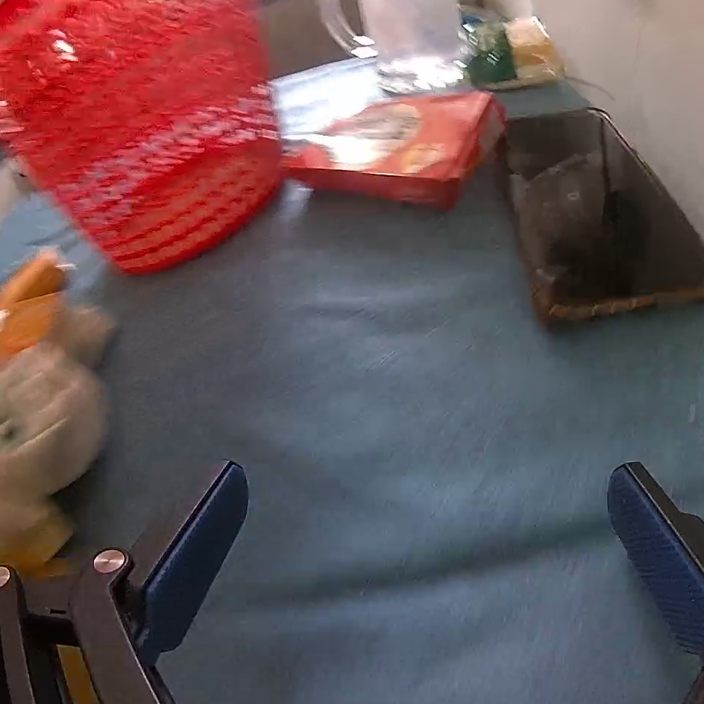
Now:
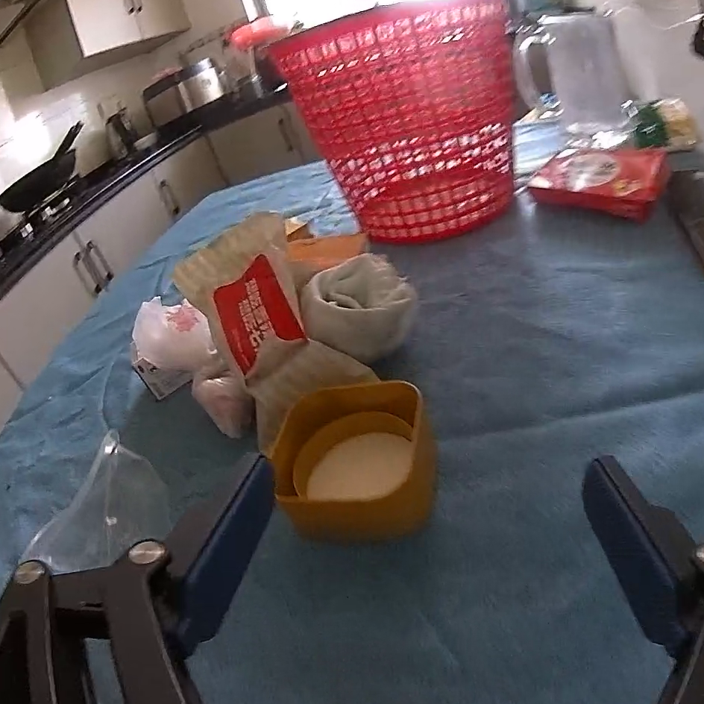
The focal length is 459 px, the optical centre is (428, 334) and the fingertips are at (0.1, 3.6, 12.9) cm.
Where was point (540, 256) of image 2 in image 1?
[283, 288]
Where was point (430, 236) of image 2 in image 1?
[166, 262]
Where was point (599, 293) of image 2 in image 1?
[350, 359]
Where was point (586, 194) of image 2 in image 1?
[363, 174]
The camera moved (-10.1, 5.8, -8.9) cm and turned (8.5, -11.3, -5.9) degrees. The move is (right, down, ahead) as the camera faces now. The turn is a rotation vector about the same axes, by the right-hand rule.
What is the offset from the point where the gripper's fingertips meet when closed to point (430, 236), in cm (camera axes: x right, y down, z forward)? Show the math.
Same point in image 1: (166, 262)
Lens distortion: too large to triangulate
Depth by eye ≈ 34.8 cm
Right of the camera ≈ 0.2 cm
Down from the camera ≈ -7.6 cm
From the fingertips = (right, down, depth) - fingertips = (0.2, -7.6, 34.8) - (0.1, 3.6, 12.9) = (0.1, -11.2, 21.9) cm
Between the fingers? no
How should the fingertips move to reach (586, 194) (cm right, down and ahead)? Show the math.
Same point in image 1: (363, 174)
Lens distortion: too large to triangulate
Depth by eye ≈ 31.9 cm
Right of the camera ≈ 11.9 cm
Down from the camera ≈ -10.5 cm
From the fingertips = (right, down, depth) - fingertips = (11.9, -10.5, 31.9) - (0.1, 3.6, 12.9) = (11.8, -14.1, 19.0) cm
Between the fingers? no
